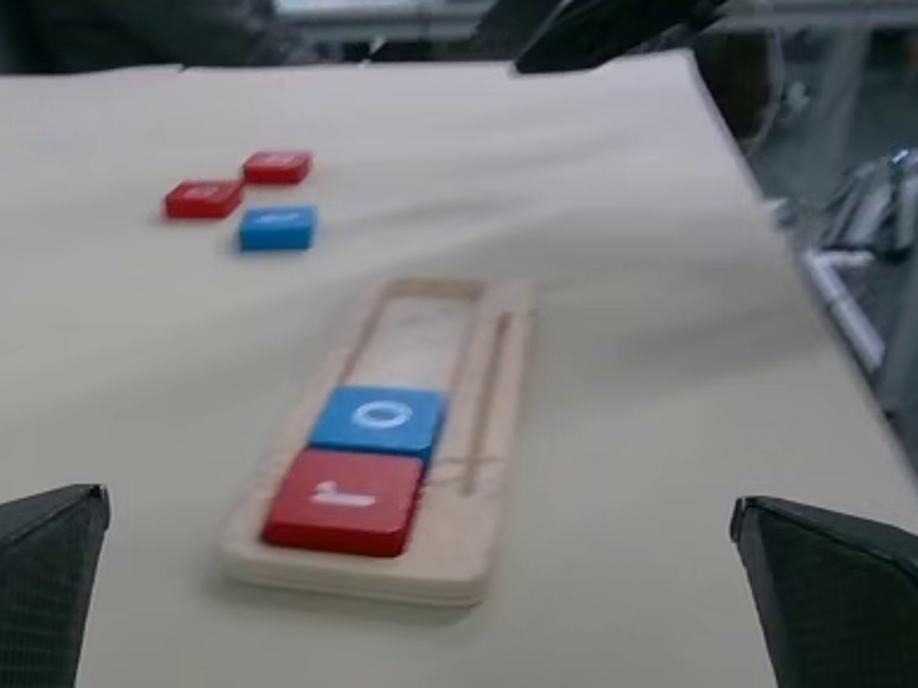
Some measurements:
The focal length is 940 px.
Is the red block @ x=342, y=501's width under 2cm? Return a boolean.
False
